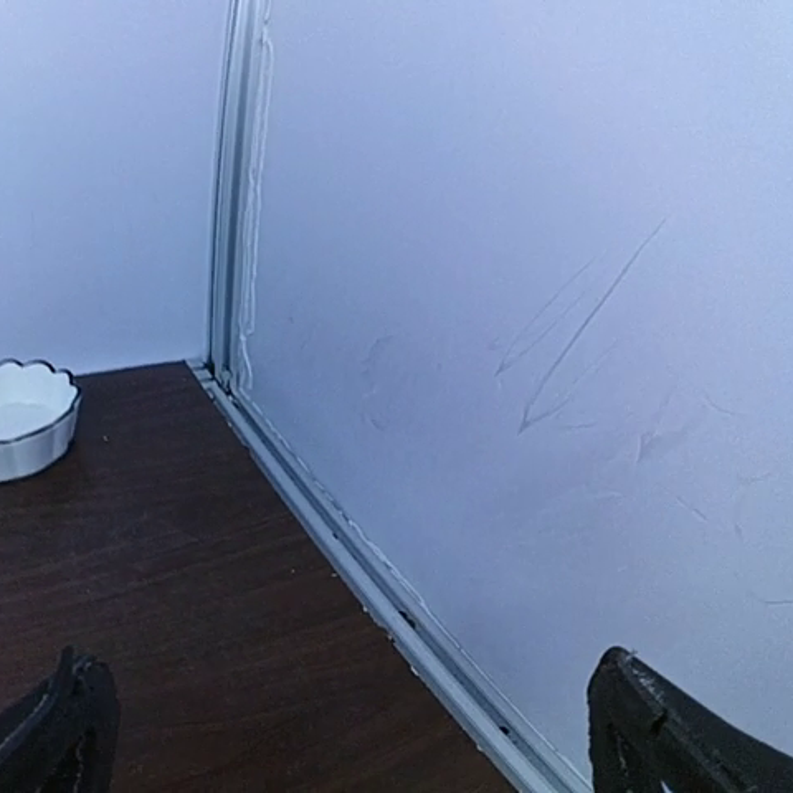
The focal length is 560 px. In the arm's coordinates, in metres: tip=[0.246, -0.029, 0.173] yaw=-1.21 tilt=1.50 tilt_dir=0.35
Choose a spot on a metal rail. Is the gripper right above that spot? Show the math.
Metal rail: at (351, 529)
Going straight down, the gripper lands: below the image
Offset right in the image ≈ 0.027 m
Offset up in the image ≈ 0.260 m
Image right, in the arm's axes = (cos(yaw), sin(yaw)) = (cos(-1.21), sin(-1.21)) = (0.353, -0.936)
Image up, in the arm's axes = (-sin(yaw), cos(yaw)) = (0.936, 0.353)
Move = offset right × image right + offset up × image up = 0.027 × (0.353, -0.936) + 0.260 × (0.936, 0.353) = (0.253, 0.067) m
New position = tip + move = (0.246, -0.029) + (0.253, 0.067) = (0.499, 0.038) m
Distance to move = √(0.253² + 0.067²) = 0.262 m
Lined up (within 0.02 m)? 0.262 ≥ 0.02, so no
